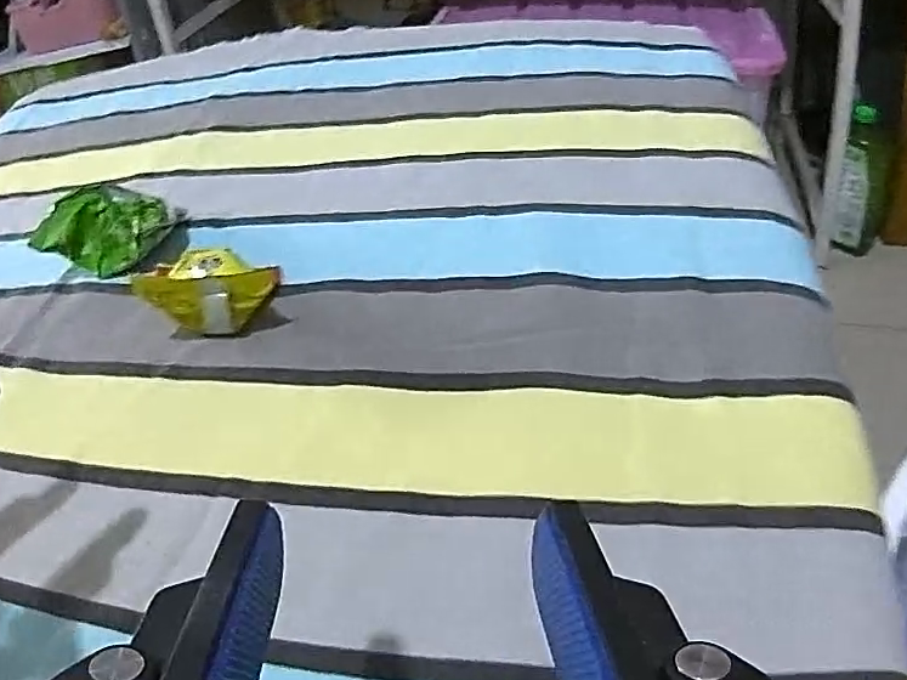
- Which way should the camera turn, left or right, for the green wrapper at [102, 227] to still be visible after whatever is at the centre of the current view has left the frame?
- left
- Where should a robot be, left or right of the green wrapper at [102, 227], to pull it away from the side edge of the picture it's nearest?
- right
